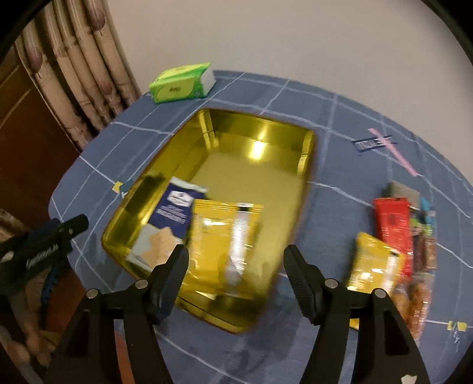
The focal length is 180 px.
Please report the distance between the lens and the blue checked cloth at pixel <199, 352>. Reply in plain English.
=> The estimated depth of the blue checked cloth at pixel <199, 352> from the camera is 13.3 cm.
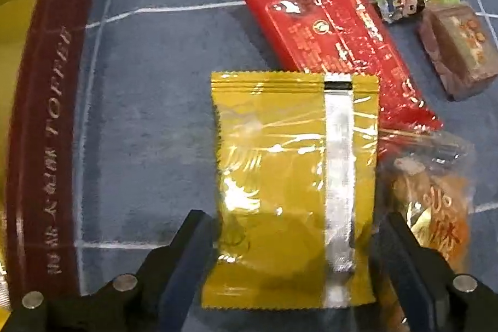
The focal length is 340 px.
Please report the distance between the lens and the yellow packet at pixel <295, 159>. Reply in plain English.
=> The estimated depth of the yellow packet at pixel <295, 159> from the camera is 13.3 cm.
